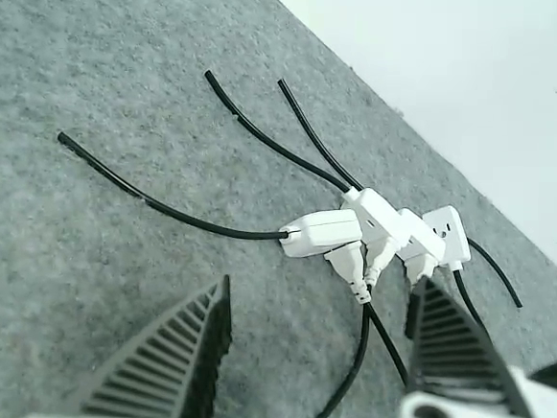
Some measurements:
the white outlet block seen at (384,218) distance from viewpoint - 307 mm
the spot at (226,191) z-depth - 255 mm
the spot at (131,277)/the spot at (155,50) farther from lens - the spot at (155,50)
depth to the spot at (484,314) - 406 mm
